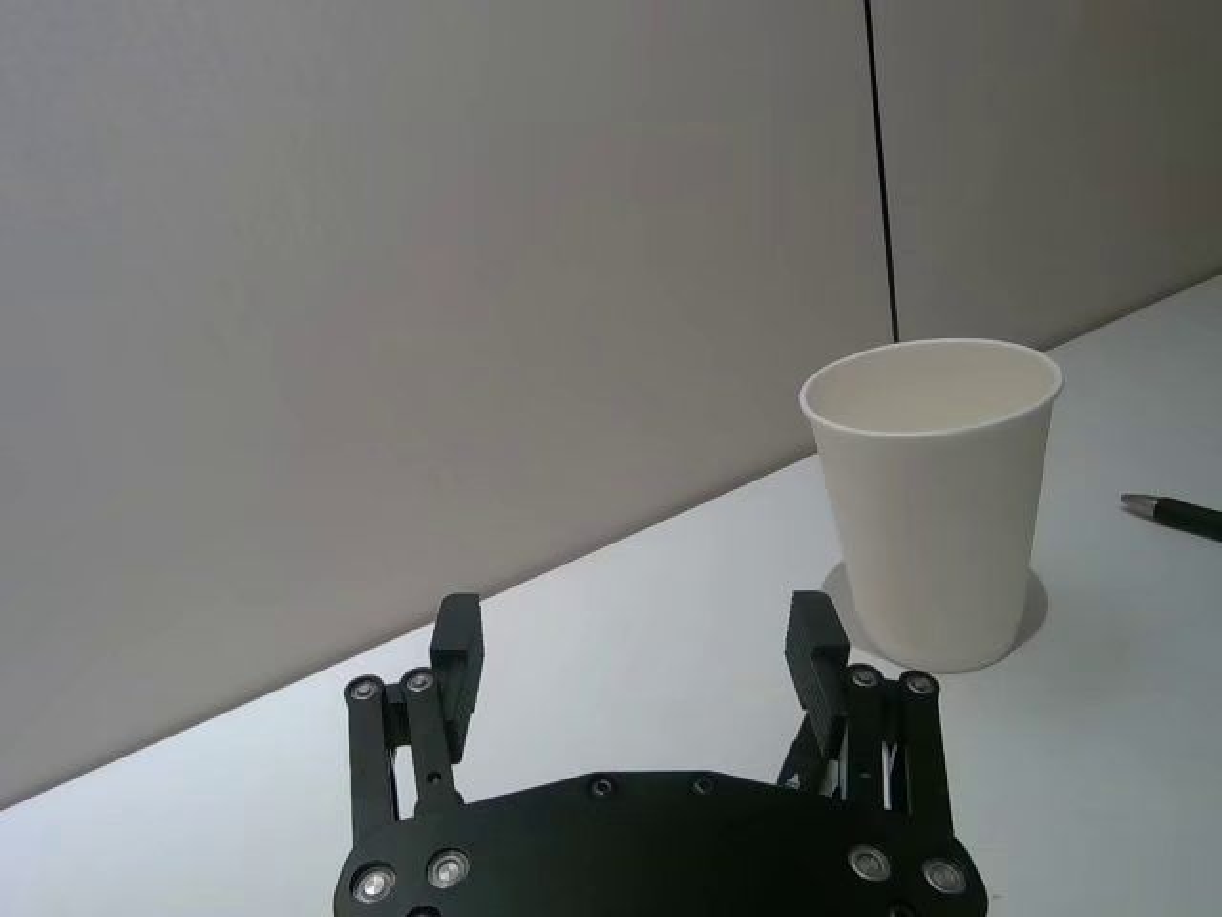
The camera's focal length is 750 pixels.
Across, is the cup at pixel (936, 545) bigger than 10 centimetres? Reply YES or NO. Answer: NO
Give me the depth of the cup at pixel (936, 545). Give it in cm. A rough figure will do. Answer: about 26 centimetres
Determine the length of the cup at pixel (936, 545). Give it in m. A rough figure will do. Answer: about 0.13 metres
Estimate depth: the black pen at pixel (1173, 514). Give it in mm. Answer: about 337 millimetres
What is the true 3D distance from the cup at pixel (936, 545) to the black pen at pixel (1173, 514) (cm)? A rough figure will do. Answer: about 16 centimetres
